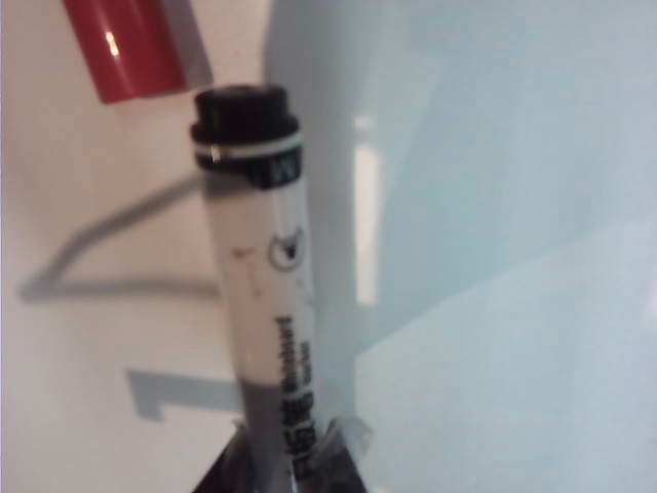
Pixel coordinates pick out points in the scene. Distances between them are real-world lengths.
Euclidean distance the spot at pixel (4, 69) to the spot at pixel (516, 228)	11.0 cm
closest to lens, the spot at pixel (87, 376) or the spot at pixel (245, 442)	the spot at pixel (245, 442)
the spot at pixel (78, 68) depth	9.5 cm
